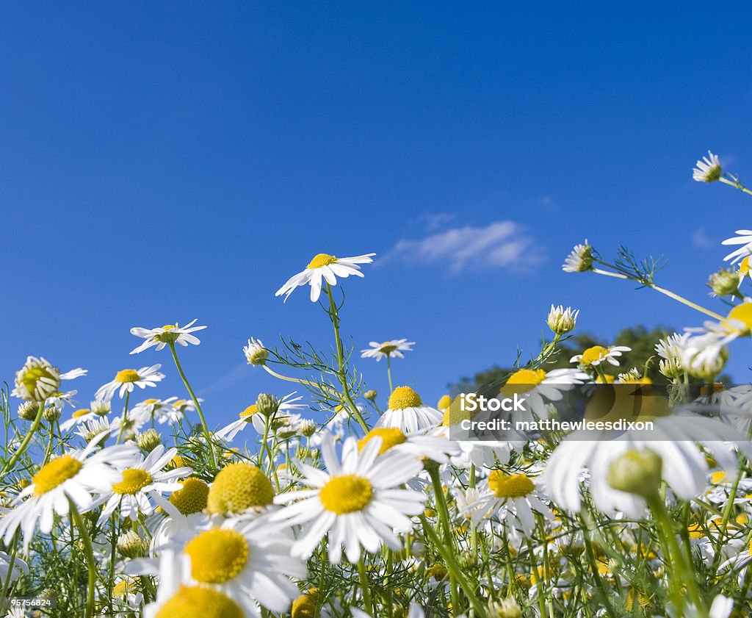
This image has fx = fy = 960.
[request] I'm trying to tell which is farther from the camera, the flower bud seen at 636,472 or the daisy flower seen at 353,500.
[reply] daisy flower
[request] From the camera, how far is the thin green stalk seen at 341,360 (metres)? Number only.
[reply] 0.344
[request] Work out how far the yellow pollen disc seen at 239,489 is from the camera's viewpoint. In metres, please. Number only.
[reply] 0.222
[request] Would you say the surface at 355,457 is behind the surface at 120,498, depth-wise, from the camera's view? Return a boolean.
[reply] false
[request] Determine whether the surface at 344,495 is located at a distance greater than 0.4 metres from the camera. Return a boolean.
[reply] false
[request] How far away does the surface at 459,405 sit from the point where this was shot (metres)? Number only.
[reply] 0.308
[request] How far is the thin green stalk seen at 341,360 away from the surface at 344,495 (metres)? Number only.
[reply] 0.133
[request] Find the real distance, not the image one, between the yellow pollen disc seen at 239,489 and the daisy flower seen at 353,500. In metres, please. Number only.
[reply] 0.028
